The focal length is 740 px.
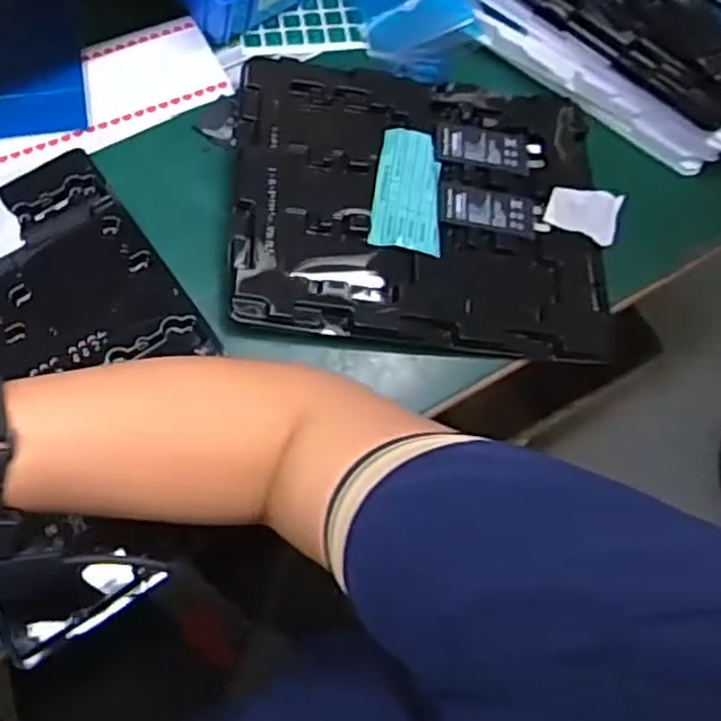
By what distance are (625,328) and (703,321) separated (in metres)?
0.33

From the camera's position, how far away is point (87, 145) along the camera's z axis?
0.53 meters

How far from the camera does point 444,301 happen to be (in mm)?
561

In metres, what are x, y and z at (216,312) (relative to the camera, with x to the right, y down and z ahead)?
(-0.107, -0.037, 0.525)

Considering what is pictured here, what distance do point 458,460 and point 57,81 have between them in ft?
1.49

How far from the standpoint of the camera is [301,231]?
1.774 feet

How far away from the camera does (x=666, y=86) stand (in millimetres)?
625

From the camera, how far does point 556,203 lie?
2.004 ft

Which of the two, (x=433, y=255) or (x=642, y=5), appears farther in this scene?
(x=642, y=5)

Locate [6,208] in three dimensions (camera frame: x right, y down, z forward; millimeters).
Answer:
(-255, -111, 482)

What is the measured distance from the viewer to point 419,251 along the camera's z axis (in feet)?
1.83

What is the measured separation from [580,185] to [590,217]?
0.122 ft

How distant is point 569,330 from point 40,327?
372mm

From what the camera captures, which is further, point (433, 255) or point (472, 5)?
point (472, 5)

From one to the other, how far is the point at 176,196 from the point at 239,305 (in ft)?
0.38

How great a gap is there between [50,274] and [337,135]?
382mm

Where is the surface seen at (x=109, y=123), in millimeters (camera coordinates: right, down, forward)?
(-198, -189, 543)

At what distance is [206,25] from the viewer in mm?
586

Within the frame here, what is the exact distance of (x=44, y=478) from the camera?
30.6cm

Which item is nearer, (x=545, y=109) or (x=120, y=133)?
(x=120, y=133)

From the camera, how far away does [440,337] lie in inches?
21.87
